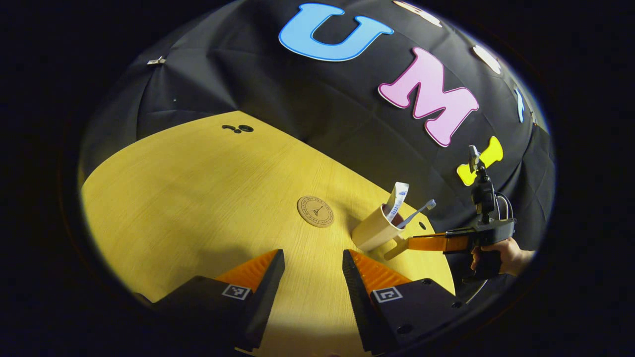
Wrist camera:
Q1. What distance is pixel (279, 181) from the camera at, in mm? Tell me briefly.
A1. Pixel (279, 181) is at a depth of 351 millimetres.

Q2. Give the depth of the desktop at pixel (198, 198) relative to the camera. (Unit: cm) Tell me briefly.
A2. The desktop at pixel (198, 198) has a depth from the camera of 20.4 centimetres.

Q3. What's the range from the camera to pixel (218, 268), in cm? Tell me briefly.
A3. Pixel (218, 268) lies at roughly 14.1 centimetres from the camera.

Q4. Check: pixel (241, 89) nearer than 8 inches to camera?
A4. nope

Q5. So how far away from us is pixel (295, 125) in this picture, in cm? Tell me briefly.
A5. In this image, the depth of pixel (295, 125) is roughly 56.4 centimetres.

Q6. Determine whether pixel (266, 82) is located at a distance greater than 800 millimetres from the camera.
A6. nope

